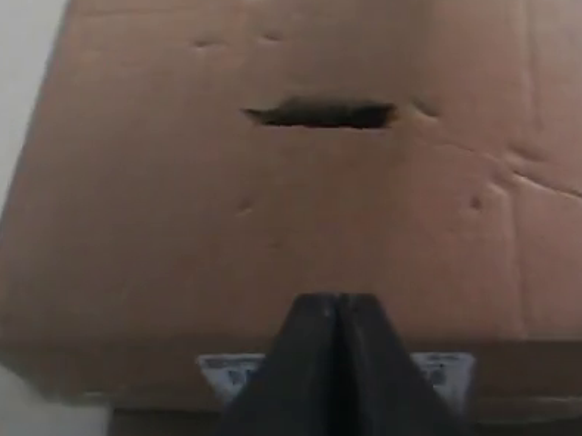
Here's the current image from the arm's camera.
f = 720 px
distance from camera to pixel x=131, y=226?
21.0 cm

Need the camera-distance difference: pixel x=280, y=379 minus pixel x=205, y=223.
-11.8 cm

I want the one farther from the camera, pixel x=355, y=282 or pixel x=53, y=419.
pixel x=53, y=419

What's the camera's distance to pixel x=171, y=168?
21.6 cm

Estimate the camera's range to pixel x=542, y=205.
20.1 cm

